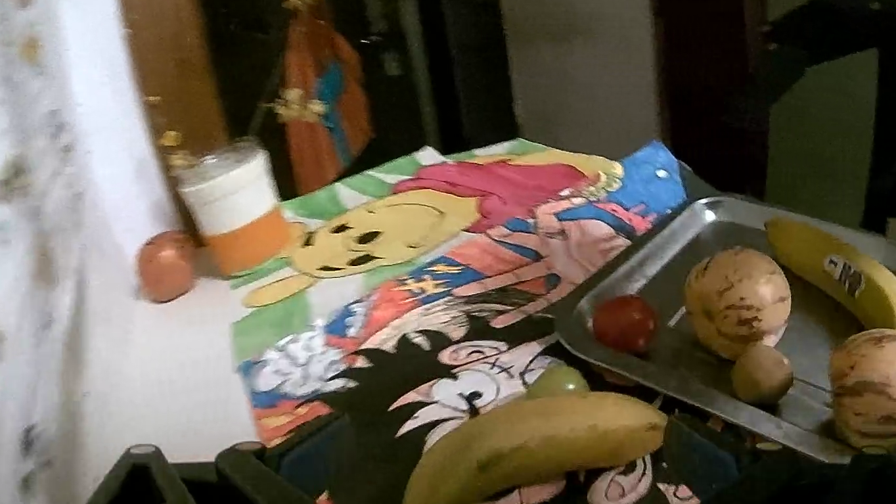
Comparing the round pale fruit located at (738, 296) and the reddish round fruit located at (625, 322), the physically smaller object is the reddish round fruit.
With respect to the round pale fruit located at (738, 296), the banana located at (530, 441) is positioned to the left in the frame.
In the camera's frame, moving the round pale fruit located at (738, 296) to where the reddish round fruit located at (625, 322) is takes 46 mm to the left, 13 mm down and 31 mm forward.
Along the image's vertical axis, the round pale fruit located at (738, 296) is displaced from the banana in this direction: up.
